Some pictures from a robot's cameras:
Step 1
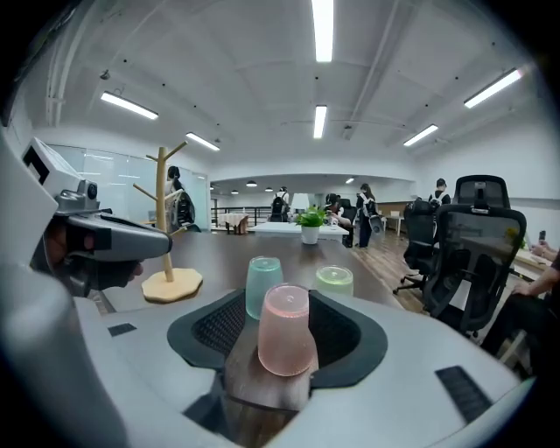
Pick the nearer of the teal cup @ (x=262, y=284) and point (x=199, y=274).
The teal cup @ (x=262, y=284)
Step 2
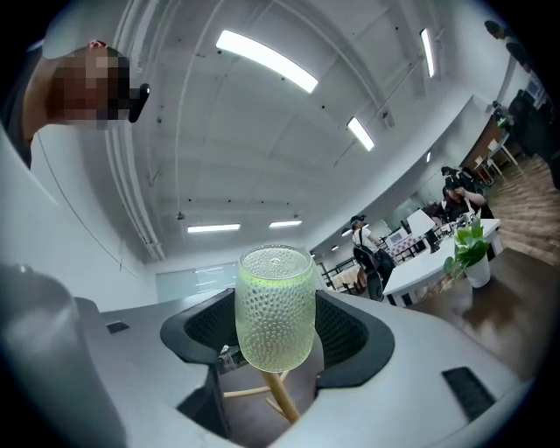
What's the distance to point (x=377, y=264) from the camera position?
1.47 metres
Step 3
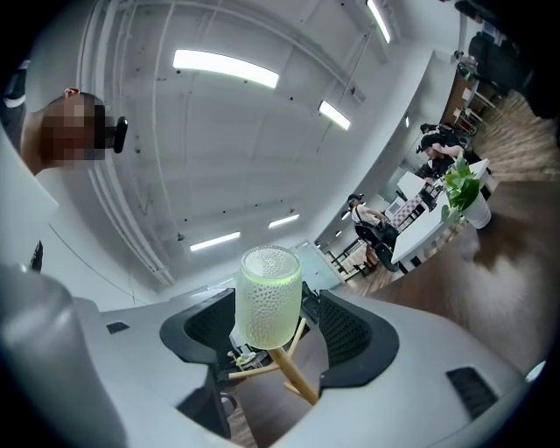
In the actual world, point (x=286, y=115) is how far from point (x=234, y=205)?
2.60 metres
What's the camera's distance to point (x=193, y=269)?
3.23 metres
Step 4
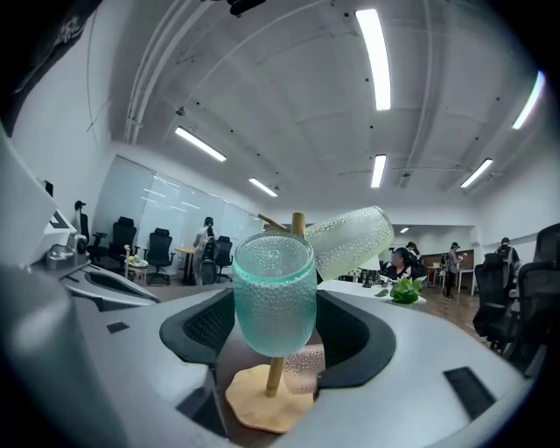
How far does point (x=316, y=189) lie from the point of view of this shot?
4.77 metres
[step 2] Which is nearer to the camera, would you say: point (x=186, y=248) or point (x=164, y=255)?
Point (x=164, y=255)
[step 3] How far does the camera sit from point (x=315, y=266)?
4.59 metres
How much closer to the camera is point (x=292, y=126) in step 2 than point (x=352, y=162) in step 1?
1.64 metres
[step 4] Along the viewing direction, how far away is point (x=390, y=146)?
2.27 metres
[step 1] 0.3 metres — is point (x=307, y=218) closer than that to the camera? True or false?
False
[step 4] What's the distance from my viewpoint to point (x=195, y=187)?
3.20 metres
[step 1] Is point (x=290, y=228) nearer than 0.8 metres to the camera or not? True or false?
False
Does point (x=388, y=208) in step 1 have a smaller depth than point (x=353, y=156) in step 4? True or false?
False
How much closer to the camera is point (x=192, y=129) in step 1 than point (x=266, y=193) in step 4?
2.33 metres
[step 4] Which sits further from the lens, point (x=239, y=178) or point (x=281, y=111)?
Point (x=239, y=178)
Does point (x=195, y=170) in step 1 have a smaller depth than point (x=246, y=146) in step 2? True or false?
False
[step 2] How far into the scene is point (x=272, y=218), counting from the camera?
4.86 metres
